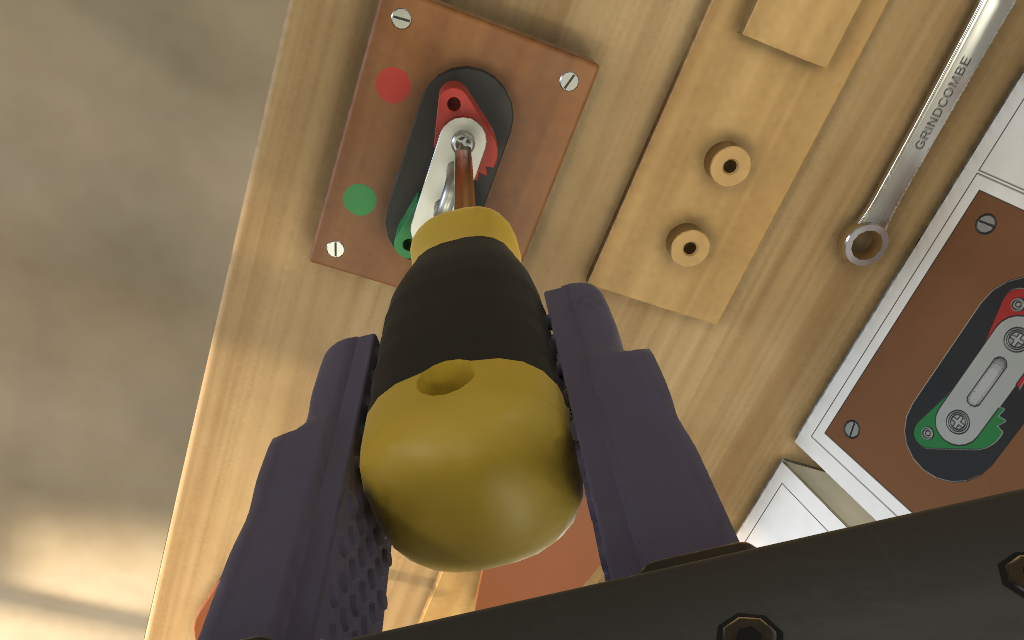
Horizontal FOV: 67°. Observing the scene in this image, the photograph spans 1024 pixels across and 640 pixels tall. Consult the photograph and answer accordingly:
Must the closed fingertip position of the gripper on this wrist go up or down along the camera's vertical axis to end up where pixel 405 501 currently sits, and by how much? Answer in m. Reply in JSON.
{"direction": "down", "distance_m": 0.018}

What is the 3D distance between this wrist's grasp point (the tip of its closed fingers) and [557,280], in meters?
0.225

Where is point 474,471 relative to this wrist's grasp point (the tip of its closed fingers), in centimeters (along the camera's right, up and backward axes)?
(0.3, -1.3, 4.8)

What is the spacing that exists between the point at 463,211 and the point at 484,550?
0.312 ft

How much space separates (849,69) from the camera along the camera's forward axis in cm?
33.2

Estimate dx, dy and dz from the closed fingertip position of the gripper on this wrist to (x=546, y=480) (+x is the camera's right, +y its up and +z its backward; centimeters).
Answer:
(1.3, -1.5, 4.4)

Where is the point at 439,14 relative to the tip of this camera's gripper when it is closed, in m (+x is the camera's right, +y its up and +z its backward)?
(-0.020, 0.124, -0.148)

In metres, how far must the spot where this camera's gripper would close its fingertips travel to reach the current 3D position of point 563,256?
0.221

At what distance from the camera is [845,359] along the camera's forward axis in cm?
40.3

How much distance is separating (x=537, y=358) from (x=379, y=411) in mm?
25

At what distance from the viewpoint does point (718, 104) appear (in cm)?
33.5

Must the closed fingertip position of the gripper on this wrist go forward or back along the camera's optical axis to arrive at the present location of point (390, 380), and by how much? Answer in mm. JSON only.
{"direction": "back", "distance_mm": 34}

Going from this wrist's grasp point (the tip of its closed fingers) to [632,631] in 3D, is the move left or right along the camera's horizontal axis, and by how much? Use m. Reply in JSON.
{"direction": "right", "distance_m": 0.017}

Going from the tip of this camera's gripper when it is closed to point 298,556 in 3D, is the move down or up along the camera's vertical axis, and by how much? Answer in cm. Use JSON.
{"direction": "down", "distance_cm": 2.2}

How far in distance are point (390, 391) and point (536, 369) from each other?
0.022 m

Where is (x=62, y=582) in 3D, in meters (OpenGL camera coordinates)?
(-0.857, -0.501, -1.489)

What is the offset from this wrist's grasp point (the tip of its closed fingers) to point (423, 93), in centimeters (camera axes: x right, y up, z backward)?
(-2.8, 9.8, -16.1)

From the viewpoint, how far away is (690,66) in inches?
12.87

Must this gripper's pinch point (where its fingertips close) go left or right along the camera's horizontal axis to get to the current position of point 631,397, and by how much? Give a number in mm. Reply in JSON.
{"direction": "right", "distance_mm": 24}

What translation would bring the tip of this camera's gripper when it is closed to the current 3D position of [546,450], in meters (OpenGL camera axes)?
(0.012, -0.011, 0.045)
